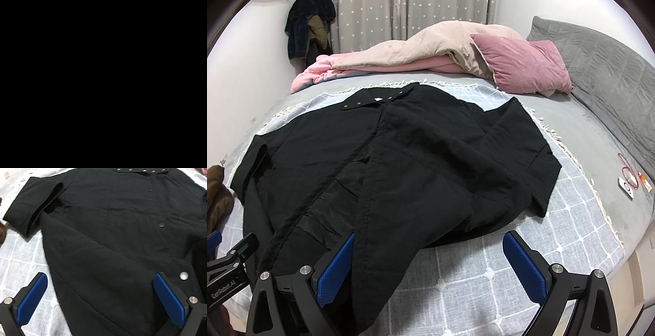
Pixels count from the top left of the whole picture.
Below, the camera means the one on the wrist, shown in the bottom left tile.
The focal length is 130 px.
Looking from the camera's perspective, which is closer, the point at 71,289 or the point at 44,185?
the point at 71,289

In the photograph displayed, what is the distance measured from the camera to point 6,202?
13.51 inches

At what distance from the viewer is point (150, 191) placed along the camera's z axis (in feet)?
1.10

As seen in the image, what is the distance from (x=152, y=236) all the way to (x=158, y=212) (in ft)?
0.28

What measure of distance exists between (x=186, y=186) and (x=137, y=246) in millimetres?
369

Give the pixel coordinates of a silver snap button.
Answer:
(184, 276)

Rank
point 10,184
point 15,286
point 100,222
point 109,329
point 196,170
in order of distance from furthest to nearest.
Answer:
point 196,170 > point 10,184 > point 100,222 > point 15,286 > point 109,329

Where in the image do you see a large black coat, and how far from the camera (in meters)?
[125, 224], 0.264 meters

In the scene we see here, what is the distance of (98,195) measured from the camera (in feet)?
1.06

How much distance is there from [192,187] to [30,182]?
57.8 centimetres

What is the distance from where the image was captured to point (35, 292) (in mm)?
87

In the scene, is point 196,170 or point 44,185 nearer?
point 44,185

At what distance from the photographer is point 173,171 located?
42.9 cm

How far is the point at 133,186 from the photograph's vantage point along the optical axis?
349 millimetres

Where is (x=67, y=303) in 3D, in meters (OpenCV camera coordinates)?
(-0.050, 0.072, 0.161)

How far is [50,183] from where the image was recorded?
0.27 metres

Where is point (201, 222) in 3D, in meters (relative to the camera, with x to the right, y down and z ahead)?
(0.274, -0.076, 0.270)

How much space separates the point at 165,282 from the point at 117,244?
14.5 cm

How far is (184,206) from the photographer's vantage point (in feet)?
0.99
